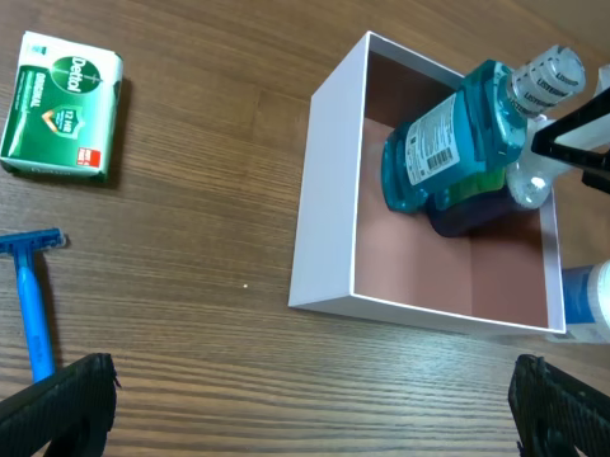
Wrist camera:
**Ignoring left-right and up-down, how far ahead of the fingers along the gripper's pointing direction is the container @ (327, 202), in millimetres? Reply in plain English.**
Ignoring sideways offset, the container @ (327, 202) is ahead of the fingertips along the gripper's axis by 194mm.

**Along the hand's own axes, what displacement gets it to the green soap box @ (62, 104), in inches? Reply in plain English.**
Using the gripper's own axes, the move from the fingertips to the green soap box @ (62, 104) is 6.0in to the left, 1.2in up and 7.4in forward.

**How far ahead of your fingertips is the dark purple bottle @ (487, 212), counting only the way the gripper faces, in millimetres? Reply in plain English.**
Along the tool axis, the dark purple bottle @ (487, 212) sits beyond the tool tip by 242mm.

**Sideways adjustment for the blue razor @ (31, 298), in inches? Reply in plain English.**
The lateral move that lines the hand up with the blue razor @ (31, 298) is 6.3in to the left.

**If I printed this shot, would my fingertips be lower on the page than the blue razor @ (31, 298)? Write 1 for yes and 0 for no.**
1.

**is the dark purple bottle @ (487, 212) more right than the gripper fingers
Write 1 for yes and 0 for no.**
1

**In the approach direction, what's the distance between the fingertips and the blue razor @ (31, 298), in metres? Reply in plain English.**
Along the gripper's pointing direction, the blue razor @ (31, 298) lies ahead of the fingertips by 0.118m.

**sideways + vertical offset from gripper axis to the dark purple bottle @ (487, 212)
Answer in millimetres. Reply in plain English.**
In the tool frame, pointing the fingers straight at the dark purple bottle @ (487, 212) calls for a shift of 143mm to the right and 65mm down.

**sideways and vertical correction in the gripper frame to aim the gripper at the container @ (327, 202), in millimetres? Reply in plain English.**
Aligning the claw with the container @ (327, 202) in the gripper frame takes 9mm to the right and 37mm down.

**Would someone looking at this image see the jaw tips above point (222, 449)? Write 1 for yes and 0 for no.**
1.

